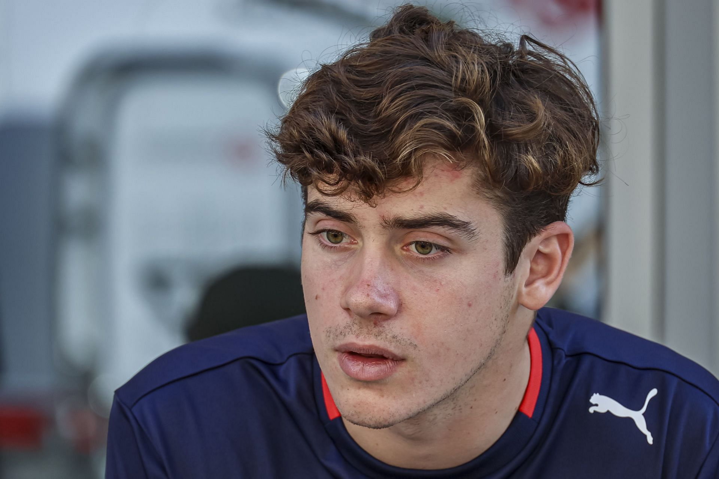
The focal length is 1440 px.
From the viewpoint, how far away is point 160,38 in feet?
17.3

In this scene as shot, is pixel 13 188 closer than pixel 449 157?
No

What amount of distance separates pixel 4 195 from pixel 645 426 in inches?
118

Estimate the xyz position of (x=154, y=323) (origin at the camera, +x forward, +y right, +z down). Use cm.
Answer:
(541, -77, 32)

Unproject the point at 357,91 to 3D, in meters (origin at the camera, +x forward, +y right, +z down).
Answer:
(2.90, 0.00, -0.30)

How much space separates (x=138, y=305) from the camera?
5410 millimetres

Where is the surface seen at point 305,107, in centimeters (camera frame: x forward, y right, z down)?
(305, -11, -28)

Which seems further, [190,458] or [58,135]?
[58,135]

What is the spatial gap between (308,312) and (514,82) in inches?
25.9

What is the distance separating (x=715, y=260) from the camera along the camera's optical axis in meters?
4.79

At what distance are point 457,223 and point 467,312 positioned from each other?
0.18m

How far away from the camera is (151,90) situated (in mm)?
5379

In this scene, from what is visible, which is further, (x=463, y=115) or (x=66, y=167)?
(x=66, y=167)

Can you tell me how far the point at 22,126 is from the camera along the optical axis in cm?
532

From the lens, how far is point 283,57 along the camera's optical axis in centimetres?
533

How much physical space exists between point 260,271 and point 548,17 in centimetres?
142

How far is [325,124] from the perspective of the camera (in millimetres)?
2869

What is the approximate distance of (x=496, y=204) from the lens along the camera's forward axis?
113 inches

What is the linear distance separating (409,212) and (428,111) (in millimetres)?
213

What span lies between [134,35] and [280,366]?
2176 millimetres

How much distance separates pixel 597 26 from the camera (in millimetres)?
5281
